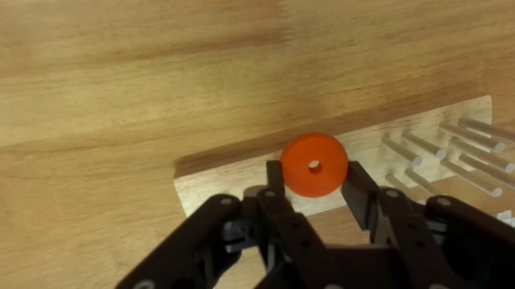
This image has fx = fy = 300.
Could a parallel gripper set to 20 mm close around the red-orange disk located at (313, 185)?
No.
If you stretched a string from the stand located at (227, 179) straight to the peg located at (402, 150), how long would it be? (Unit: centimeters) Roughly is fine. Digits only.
11
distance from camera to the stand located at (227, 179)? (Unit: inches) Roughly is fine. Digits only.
8
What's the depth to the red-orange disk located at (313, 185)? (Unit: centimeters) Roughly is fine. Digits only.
16
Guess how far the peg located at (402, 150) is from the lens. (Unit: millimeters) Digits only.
182
